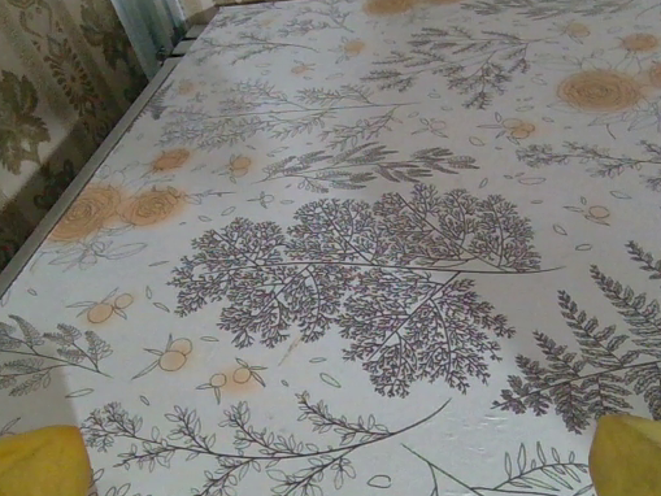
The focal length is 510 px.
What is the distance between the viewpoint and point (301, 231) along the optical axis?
0.231m

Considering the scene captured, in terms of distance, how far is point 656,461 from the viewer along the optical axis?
2.96 inches

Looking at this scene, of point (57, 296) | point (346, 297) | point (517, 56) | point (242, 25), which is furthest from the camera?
point (242, 25)

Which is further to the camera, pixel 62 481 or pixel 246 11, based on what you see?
pixel 246 11

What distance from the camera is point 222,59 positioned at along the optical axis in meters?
0.368

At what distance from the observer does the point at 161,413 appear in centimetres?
17.9

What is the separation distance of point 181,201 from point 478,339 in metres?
0.164

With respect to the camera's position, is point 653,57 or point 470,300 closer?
point 470,300

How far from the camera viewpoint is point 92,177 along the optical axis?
11.52 inches

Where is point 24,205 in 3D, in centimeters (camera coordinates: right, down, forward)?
(-20.9, -2.9, 34.3)

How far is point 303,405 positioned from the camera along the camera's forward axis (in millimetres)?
172

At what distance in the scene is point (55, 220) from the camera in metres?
0.286

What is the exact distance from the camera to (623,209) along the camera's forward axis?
20.8cm

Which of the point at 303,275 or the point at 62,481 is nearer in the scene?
the point at 62,481

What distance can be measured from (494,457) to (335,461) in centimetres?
4.8

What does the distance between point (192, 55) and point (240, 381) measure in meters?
0.285

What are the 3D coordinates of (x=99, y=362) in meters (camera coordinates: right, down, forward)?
(-0.092, 0.046, 0.199)

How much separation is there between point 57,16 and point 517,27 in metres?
0.323

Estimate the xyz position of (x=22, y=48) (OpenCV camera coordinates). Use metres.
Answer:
(-0.208, -0.135, 0.341)

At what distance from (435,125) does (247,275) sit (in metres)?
0.130

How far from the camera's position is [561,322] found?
6.99 inches

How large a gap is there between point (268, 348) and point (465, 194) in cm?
11.2

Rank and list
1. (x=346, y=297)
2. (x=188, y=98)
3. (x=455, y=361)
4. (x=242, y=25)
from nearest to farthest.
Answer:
(x=455, y=361)
(x=346, y=297)
(x=188, y=98)
(x=242, y=25)
